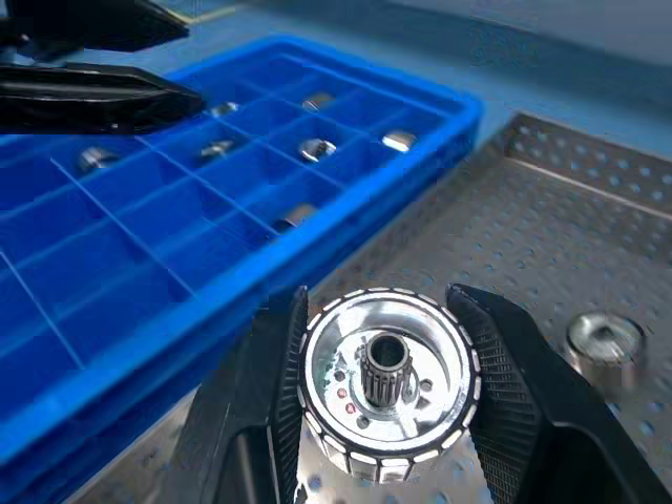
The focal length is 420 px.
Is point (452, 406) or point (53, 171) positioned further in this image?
point (53, 171)

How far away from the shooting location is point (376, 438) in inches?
3.08

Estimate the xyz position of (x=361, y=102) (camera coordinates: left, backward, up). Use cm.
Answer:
(-3.1, -38.4, 13.7)

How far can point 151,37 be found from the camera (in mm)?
192

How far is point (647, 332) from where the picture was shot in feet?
0.762

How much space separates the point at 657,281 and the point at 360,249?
193 millimetres

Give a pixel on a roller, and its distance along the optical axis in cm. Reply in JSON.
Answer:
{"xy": [385, 385], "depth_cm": 7.8}

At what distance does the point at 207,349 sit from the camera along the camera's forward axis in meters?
0.203

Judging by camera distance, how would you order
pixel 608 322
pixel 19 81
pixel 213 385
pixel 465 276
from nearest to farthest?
pixel 213 385 < pixel 19 81 < pixel 608 322 < pixel 465 276

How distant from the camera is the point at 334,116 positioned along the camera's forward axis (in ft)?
1.225

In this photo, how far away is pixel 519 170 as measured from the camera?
340 mm

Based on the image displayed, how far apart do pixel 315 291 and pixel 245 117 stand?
22.3 centimetres

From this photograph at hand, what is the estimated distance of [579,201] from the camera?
313mm

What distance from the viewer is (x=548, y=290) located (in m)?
0.257

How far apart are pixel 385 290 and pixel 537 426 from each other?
1.64 inches

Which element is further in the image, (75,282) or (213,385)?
(75,282)

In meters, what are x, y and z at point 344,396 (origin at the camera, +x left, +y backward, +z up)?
(-0.003, -0.084, -0.030)

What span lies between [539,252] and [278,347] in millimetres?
255
